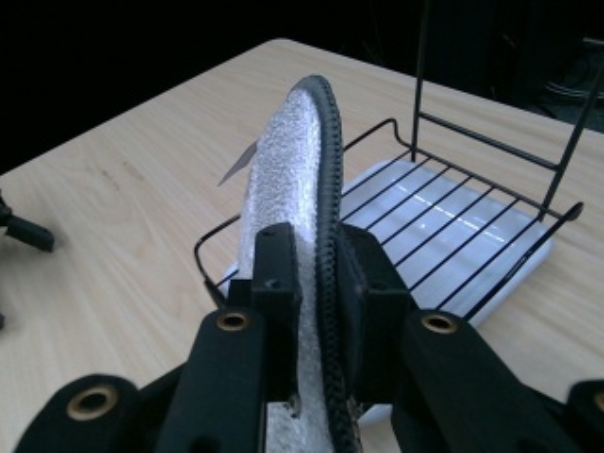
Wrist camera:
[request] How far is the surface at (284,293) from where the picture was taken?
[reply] 2.9 in
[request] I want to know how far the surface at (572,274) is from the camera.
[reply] 10.8 in
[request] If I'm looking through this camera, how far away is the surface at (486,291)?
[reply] 10.4 in
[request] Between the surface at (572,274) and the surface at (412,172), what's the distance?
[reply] 5.2 in
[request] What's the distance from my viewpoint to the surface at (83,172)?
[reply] 17.5 in
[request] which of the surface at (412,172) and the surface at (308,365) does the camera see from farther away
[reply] The surface at (412,172)
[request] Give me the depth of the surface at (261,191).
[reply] 5.6 in
